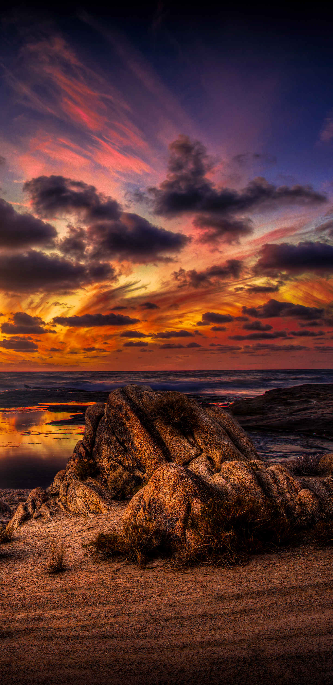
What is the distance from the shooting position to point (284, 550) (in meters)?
5.71

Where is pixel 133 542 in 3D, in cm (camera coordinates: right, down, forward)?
(-58, 350, 595)

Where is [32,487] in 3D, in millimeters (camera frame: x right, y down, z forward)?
(-6473, 7022, 16453)

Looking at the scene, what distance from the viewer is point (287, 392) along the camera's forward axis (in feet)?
135

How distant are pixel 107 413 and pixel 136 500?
553 centimetres

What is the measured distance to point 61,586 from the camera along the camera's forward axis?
534cm

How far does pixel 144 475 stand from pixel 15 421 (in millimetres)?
26258

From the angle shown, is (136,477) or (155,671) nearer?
(155,671)

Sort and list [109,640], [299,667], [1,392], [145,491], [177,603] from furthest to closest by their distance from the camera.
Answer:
[1,392] > [145,491] > [177,603] > [109,640] > [299,667]

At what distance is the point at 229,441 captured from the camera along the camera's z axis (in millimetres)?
10969

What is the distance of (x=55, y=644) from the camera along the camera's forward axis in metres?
3.83

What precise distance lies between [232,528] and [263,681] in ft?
8.71

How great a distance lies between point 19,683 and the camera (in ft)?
10.7

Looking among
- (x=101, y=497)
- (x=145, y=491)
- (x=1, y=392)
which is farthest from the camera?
(x=1, y=392)

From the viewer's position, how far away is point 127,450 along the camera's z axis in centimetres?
1153

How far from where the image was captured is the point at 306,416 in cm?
2758

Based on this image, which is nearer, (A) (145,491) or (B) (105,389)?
(A) (145,491)

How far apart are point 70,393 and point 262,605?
59.9 metres

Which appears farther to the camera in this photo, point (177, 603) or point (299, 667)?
point (177, 603)

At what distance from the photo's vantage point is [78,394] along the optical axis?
58.3m

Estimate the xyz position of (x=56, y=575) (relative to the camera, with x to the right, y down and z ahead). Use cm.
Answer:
(-187, 398, 580)

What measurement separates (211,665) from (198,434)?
773 cm

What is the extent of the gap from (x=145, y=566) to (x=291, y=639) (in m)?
2.67
